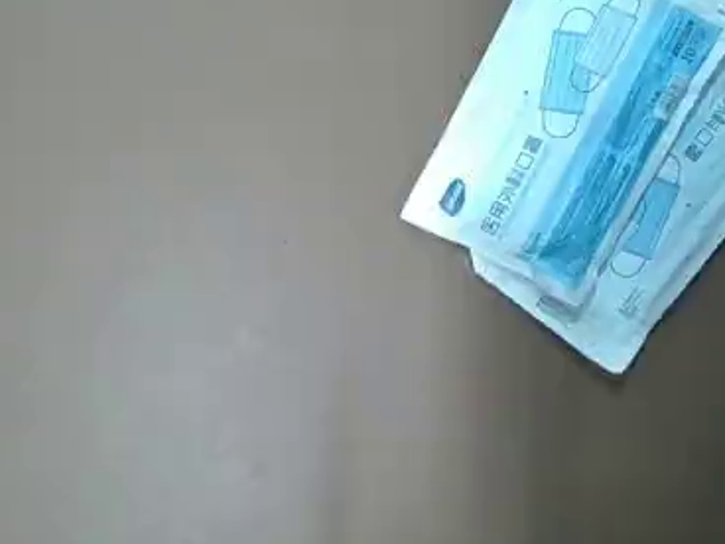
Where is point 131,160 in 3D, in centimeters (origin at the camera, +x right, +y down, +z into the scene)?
(-17.1, -8.2, 57.0)

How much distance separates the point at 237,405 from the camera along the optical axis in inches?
23.08

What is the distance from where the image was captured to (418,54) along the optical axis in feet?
1.837

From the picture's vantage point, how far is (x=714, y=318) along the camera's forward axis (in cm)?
57.4

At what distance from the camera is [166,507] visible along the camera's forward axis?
594 mm

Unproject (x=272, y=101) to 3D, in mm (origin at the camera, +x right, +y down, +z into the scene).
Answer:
(-65, -123, 565)

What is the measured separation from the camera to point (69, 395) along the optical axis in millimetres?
587

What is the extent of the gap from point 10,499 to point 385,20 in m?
0.468

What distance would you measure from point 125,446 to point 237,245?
0.597 feet

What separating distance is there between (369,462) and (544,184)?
24.8 centimetres

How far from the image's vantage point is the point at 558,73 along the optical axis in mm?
546

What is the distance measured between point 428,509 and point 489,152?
0.278 m

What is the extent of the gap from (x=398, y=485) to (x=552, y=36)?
352 millimetres

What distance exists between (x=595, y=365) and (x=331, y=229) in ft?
0.740

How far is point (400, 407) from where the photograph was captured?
584 millimetres

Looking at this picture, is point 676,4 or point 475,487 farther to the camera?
point 475,487

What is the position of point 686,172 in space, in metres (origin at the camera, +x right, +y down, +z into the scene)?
(0.233, -0.071, 0.551)

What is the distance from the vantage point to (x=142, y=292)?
57.9 centimetres

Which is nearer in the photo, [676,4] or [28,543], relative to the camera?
[676,4]

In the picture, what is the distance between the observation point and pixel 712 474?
0.585 meters

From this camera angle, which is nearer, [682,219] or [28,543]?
[682,219]
